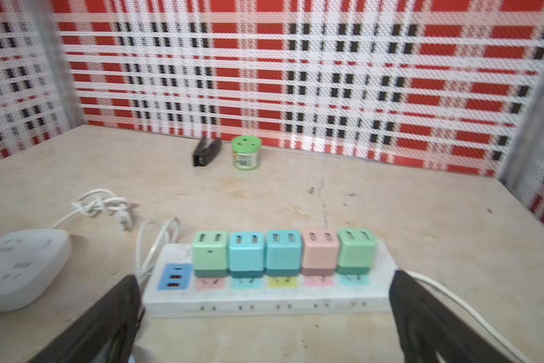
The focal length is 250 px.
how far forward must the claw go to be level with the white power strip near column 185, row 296 Estimated 11.7 centimetres.
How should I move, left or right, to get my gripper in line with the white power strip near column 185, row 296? My answer: left.
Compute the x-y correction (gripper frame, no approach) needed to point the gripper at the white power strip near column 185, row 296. It's 8.1 centimetres left and 17.5 centimetres down.
